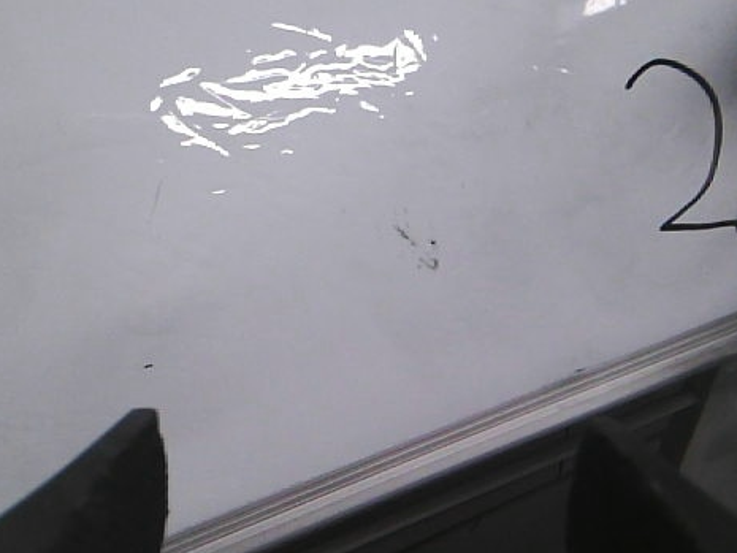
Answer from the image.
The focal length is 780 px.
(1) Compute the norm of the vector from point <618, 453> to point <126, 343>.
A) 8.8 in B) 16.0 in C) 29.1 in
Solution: A
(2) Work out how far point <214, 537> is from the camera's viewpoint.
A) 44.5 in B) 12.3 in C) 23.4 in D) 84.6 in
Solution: B
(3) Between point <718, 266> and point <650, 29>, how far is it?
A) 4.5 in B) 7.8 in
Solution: A
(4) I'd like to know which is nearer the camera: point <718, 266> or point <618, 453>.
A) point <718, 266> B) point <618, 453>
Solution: B
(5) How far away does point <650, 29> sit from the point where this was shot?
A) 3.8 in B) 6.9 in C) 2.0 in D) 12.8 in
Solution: D
